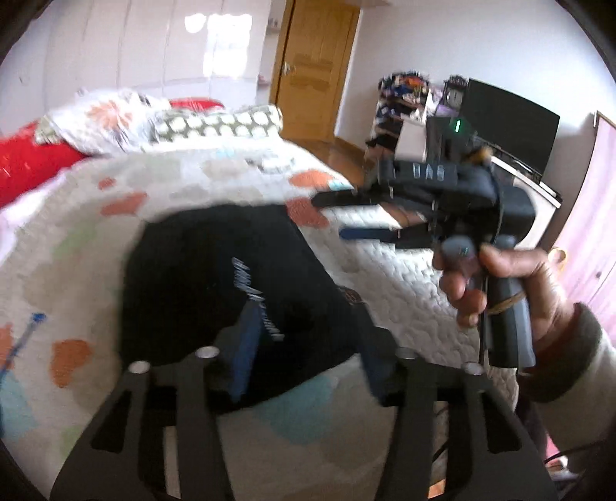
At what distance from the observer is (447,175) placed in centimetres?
12.1

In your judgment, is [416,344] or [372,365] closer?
[372,365]

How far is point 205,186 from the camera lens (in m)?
0.389

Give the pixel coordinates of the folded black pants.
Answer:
[215,281]

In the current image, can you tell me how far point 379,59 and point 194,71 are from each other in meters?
1.946

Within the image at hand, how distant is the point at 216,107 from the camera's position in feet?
3.443

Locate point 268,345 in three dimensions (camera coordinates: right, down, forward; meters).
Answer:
(-0.028, 0.072, 0.172)

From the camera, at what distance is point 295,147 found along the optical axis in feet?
2.122

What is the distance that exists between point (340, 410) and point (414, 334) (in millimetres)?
112

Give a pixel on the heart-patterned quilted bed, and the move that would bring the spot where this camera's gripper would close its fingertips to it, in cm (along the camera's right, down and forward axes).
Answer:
(384, 270), offset (10.0, -1.2, 15.4)

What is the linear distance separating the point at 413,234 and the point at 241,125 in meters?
0.634

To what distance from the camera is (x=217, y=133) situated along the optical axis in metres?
0.613

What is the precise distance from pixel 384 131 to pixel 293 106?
1267mm

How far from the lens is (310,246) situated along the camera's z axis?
0.979ft

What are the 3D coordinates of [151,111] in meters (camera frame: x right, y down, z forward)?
(-0.554, -0.506, 0.613)

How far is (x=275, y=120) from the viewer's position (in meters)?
0.661

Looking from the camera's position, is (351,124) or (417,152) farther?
(351,124)

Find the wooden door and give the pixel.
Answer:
[312, 69]

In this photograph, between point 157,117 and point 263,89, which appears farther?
point 263,89

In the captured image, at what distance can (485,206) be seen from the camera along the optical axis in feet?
0.386
